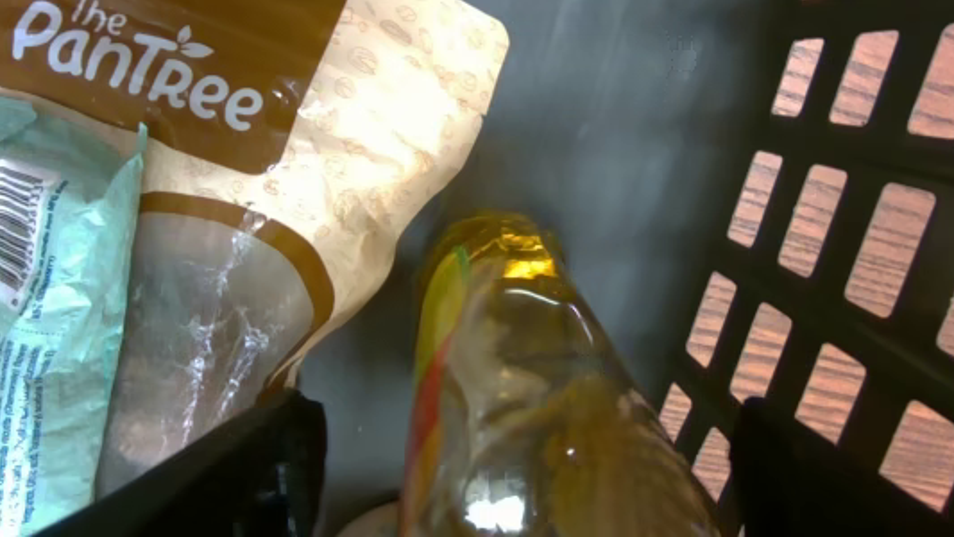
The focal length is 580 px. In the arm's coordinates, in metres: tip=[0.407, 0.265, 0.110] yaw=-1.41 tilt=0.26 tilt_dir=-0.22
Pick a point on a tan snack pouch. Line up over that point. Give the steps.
Tan snack pouch: pixel (170, 11)
Going straight down, the gripper lands at: (490, 266)
Offset right in the picture ≈ -0.074 m
Offset up in the picture ≈ 0.070 m
Picture right, in the arm's axes = (cos(yaw), sin(yaw)) = (cos(-1.41), sin(-1.41)) = (0.160, -0.987)
Picture up, in the arm's axes = (-sin(yaw), cos(yaw)) = (0.987, 0.160)
Move = offset right × picture right + offset up × picture up = -0.074 × (0.160, -0.987) + 0.070 × (0.987, 0.160) = (0.057, 0.084) m
New position = tip + move = (0.407, 0.265) + (0.057, 0.084) = (0.464, 0.349) m
Distance to move = √(0.057² + 0.084²) = 0.102 m
Lined up before moving (within 0.02 m)? 0.102 ≥ 0.02, so no
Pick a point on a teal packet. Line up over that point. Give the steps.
Teal packet: pixel (43, 187)
Going straight down, the gripper lands at: (490, 266)
Offset right in the picture ≈ -0.093 m
Offset up in the picture ≈ 0.033 m
Picture right, in the arm's axes = (cos(yaw), sin(yaw)) = (cos(-1.41), sin(-1.41)) = (0.160, -0.987)
Picture up, in the arm's axes = (-sin(yaw), cos(yaw)) = (0.987, 0.160)
Move = offset right × picture right + offset up × picture up = -0.093 × (0.160, -0.987) + 0.033 × (0.987, 0.160) = (0.018, 0.097) m
New position = tip + move = (0.407, 0.265) + (0.018, 0.097) = (0.425, 0.362) m
Distance to move = √(0.018² + 0.097²) = 0.099 m
Lined up before moving (within 0.02 m)? 0.099 ≥ 0.02, so no
